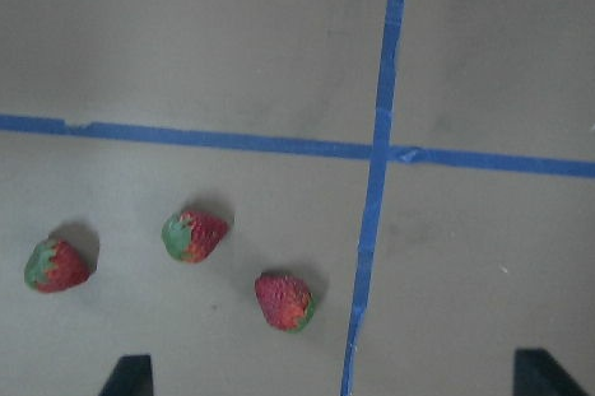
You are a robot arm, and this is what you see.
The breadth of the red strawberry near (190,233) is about 3.0cm.
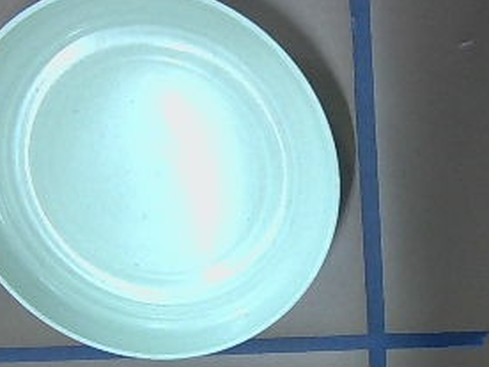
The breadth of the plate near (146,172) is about 19.5cm.
